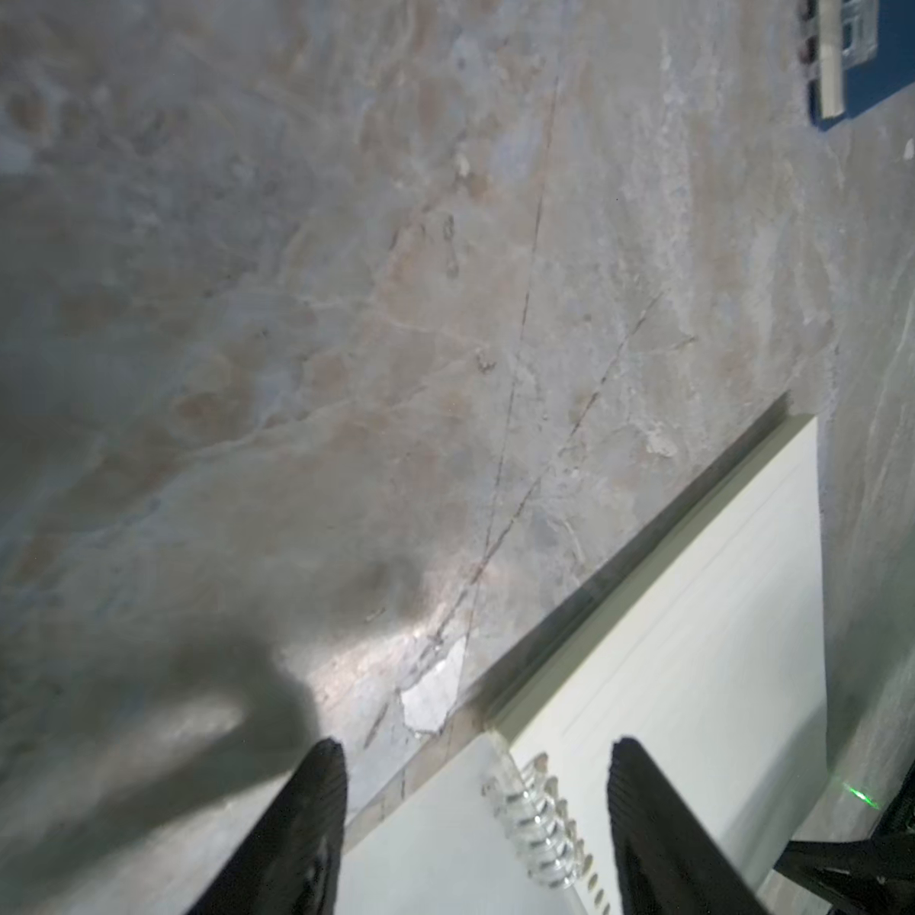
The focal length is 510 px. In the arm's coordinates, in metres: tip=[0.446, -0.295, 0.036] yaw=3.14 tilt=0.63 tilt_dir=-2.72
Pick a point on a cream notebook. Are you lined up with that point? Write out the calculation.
Cream notebook: at (704, 672)
Spot straight below the gripper: (422, 690)
Offset right in the picture ≈ 0.110 m
Offset up in the picture ≈ -0.036 m, after correcting for the viewing angle (in raw pixels, the point is above the landing spot)
Picture right, in the arm's axes = (cos(yaw), sin(yaw)) = (cos(3.14), sin(3.14)) = (-1.000, 0.002)
Picture up, in the arm's axes = (-sin(yaw), cos(yaw)) = (-0.002, -1.000)
Move = offset right × picture right + offset up × picture up = 0.110 × (-1.000, 0.002) + (-0.036) × (-0.002, -1.000) = (-0.110, 0.036) m
New position = tip + move = (0.446, -0.295) + (-0.110, 0.036) = (0.336, -0.259) m
Length of the move = √((-0.110)² + 0.036²) = 0.116 m
Lined up (within 0.02 m)? 0.116 ≥ 0.02, so no
